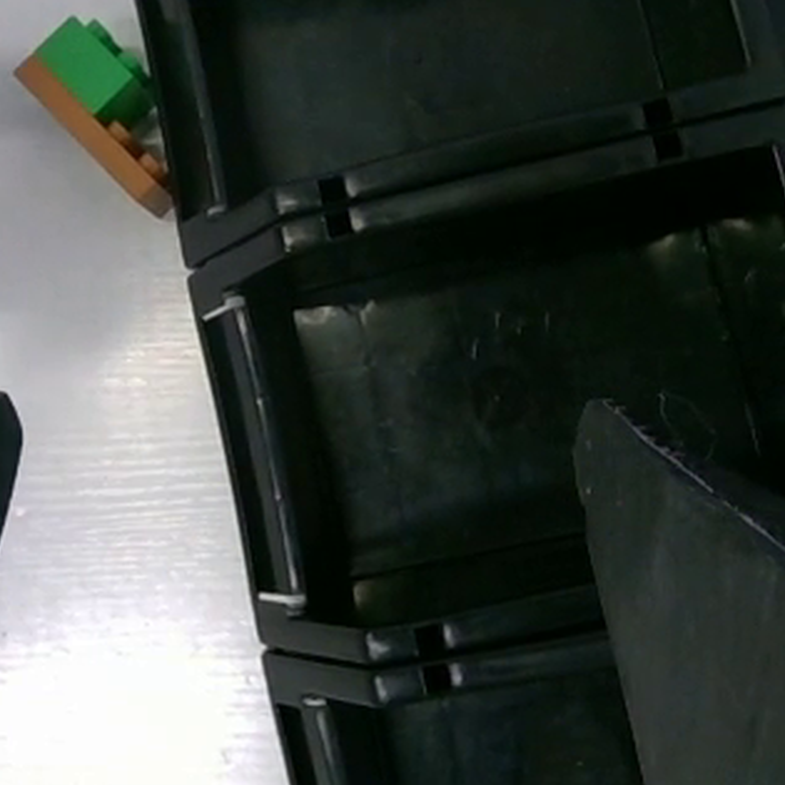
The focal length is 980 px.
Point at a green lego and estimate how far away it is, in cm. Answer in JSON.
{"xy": [103, 76], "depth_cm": 32.5}
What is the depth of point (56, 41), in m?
0.33
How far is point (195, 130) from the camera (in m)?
0.31
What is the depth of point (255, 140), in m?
0.34
